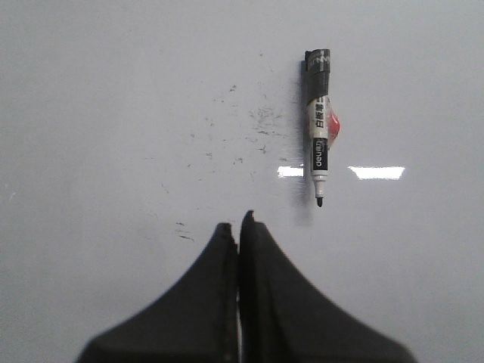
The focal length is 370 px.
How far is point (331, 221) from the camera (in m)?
0.338
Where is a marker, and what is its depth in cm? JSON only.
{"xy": [321, 117], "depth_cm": 31.9}
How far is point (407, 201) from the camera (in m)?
0.338
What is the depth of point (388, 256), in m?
0.336
